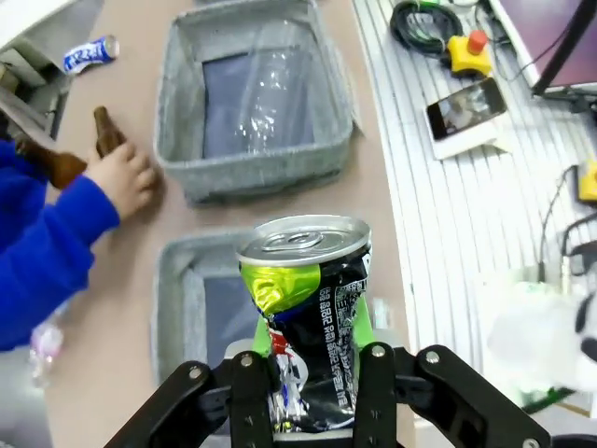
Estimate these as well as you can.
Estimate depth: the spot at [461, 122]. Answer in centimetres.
Approx. 51.6 centimetres
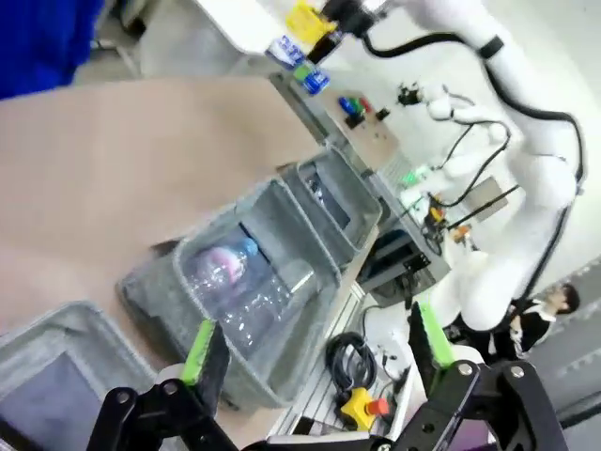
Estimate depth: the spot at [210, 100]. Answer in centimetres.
Approx. 70.3 centimetres
